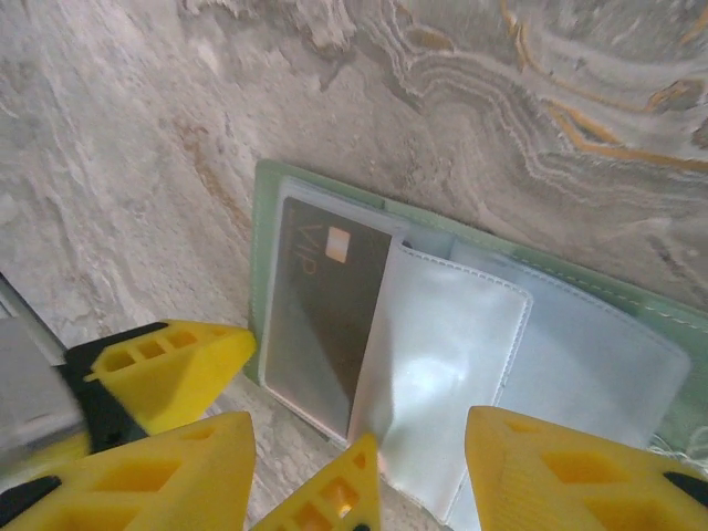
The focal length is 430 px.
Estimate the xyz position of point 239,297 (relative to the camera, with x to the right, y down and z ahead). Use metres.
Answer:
(-0.055, 0.015, 0.204)

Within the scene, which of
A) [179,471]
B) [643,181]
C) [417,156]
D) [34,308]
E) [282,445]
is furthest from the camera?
[34,308]

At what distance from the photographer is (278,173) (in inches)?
6.83

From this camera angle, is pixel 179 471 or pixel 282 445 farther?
pixel 282 445

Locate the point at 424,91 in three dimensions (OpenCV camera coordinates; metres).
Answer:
(0.021, -0.053, 0.130)

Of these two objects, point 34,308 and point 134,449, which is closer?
point 134,449

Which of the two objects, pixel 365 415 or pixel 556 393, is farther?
pixel 365 415

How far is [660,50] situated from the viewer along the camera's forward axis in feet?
0.312

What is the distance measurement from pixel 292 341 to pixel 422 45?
115 mm

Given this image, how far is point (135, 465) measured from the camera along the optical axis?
71 mm

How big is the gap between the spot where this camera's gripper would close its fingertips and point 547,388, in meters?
0.052

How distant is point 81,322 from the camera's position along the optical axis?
0.330m

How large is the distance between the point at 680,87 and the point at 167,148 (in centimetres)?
20.8

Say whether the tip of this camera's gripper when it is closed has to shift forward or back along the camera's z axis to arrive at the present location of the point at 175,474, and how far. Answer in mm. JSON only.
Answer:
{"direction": "back", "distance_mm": 27}

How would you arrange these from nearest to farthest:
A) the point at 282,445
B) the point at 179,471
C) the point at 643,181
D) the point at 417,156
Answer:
the point at 179,471 → the point at 643,181 → the point at 417,156 → the point at 282,445

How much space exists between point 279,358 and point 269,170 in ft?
0.256

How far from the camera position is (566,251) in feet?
0.376

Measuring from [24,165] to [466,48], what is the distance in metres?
0.369

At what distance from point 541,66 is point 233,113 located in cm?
12.4

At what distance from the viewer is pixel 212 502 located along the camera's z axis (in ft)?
0.231

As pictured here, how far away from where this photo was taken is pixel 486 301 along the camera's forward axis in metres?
0.117

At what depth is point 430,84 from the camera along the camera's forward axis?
128 millimetres

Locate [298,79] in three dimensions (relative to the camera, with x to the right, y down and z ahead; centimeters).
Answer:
(-2.1, -6.9, 15.8)

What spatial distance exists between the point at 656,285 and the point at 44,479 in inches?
5.08

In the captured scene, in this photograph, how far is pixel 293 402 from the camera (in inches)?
7.15

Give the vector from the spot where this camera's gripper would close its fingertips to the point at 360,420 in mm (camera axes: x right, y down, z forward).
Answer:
(1, 21, 64)

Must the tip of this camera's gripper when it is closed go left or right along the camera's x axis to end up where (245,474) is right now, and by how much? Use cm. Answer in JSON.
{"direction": "left", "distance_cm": 2.4}
